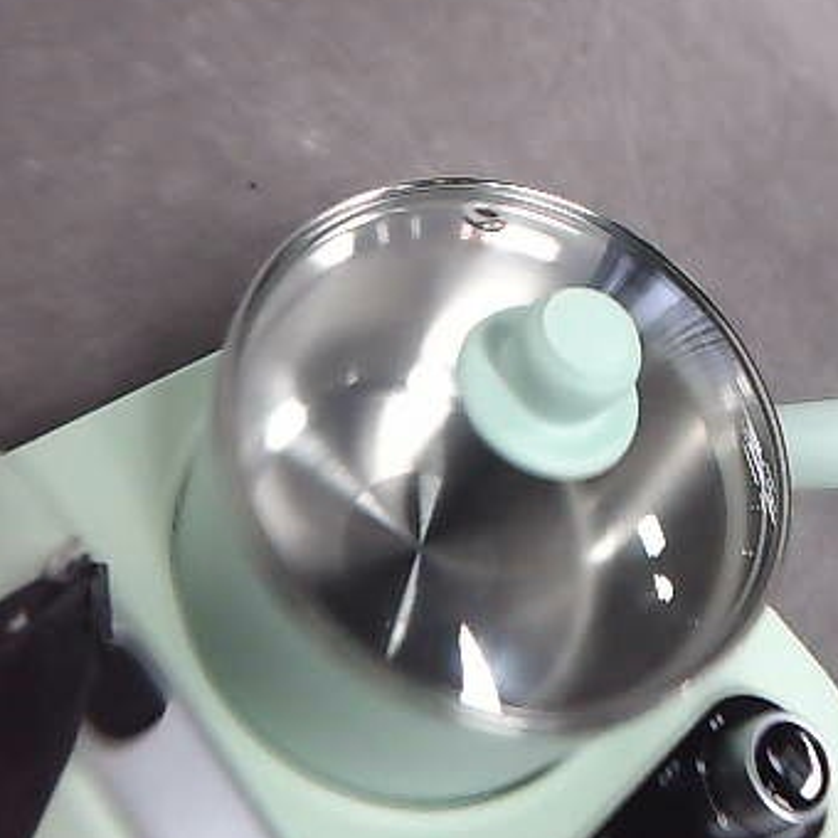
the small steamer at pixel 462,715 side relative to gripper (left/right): left
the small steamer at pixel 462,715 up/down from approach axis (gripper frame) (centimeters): down: 9.9
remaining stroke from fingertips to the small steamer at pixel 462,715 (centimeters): 9.8
